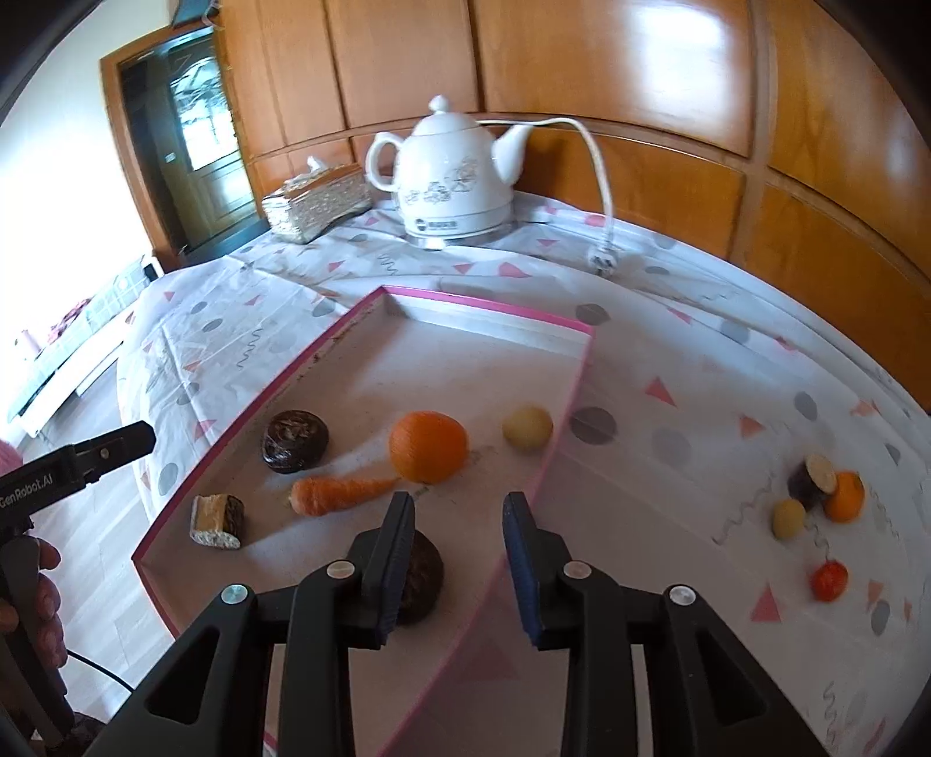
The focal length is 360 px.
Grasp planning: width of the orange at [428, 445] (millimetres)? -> approx. 40 millimetres
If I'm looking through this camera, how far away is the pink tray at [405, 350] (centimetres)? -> approx. 27.7 centimetres
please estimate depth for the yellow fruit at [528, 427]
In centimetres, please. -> approx. 20.0 centimetres
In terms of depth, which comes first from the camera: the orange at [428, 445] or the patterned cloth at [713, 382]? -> the orange
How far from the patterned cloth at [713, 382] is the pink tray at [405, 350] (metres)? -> approx. 0.247 metres
